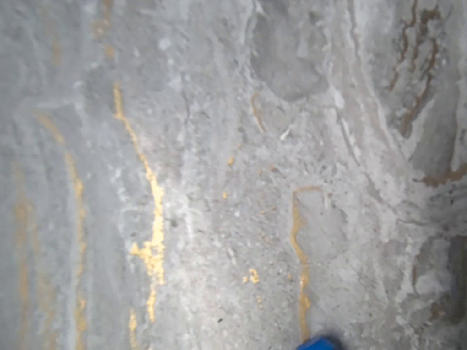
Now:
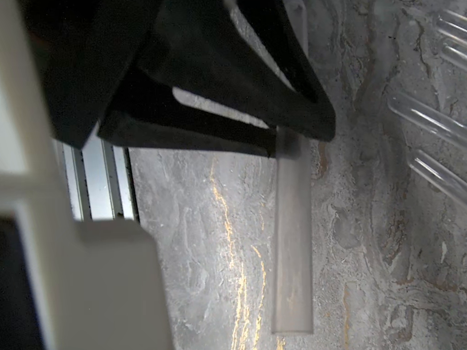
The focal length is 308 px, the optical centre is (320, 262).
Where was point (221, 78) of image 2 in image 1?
moved
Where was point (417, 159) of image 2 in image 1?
out of view
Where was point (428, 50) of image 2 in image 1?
out of view
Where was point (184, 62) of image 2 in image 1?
moved
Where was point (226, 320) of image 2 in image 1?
out of view
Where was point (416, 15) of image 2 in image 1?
out of view
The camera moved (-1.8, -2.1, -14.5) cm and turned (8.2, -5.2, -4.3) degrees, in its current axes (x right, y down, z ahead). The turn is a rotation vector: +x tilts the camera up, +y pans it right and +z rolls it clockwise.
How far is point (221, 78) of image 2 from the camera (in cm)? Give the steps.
In image 1: it moved, so can't triangulate
Depth ~ 8.3 cm
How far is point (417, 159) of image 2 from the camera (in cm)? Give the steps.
In image 1: out of view, so can't triangulate
Depth ~ 23.9 cm
